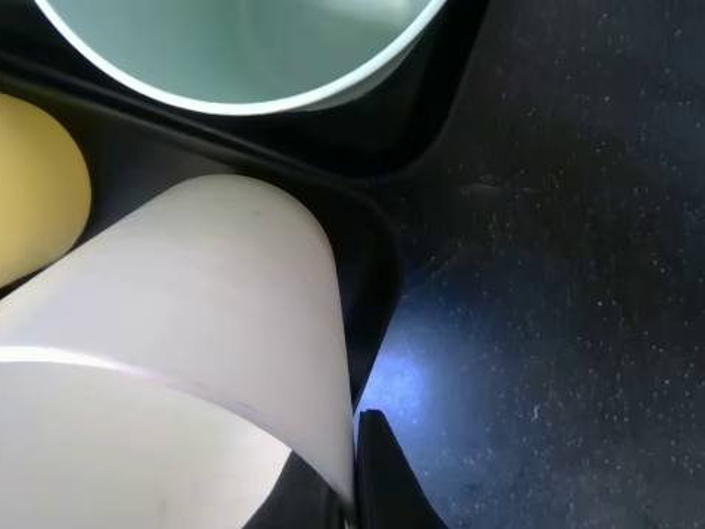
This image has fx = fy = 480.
how far away is the spot at pixel (x=11, y=71) from the camera in this shot
Measure in cm. Answer: 15.4
Please determine whether the spot at pixel (x=41, y=503) is closer to the camera than the spot at pixel (x=157, y=335). Answer yes or no. Answer: No
Does the spot at pixel (x=373, y=463) lie farther from the camera than the spot at pixel (x=182, y=180)? Answer yes or no. Answer: No
Depth estimate for the spot at pixel (x=27, y=435), please. Measure in cm. Answer: 8.7
Distance of the spot at pixel (x=206, y=159) relative to the spot at pixel (x=11, y=71) (cm)? Answer: 6.9
